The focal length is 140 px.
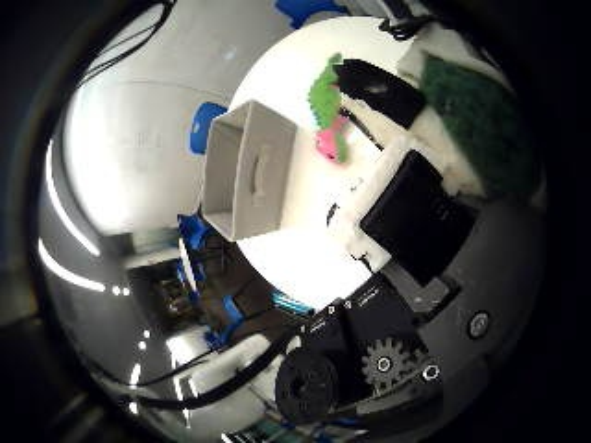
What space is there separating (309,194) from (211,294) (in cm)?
520.0

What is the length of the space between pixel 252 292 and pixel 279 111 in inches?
99.96

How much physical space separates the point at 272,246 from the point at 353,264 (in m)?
0.27

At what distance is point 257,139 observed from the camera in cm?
27.3

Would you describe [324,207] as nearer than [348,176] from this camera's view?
No

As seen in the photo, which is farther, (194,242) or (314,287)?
(194,242)

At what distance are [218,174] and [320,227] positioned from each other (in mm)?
387

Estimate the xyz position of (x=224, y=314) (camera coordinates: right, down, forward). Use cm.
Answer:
(-205.6, 293.1, 340.2)

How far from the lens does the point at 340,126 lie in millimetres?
251

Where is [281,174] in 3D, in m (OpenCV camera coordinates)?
(-0.029, -0.118, 0.367)

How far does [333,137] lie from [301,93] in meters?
0.23

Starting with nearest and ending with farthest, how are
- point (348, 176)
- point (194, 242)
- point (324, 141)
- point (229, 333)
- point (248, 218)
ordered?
point (324, 141), point (348, 176), point (248, 218), point (194, 242), point (229, 333)

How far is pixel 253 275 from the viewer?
2095 mm

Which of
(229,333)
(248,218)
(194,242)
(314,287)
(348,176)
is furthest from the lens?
(229,333)

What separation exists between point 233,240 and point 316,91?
391 mm

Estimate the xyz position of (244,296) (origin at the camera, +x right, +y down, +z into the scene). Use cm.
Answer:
(-91.8, 151.0, 238.1)

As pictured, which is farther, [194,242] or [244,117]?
[194,242]

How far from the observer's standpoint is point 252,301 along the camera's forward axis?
2.24 m

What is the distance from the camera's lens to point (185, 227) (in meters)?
1.62

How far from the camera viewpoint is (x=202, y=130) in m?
0.87

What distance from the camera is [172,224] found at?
11.798 ft

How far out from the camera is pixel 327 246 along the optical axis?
338 millimetres

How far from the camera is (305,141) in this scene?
13.44 inches
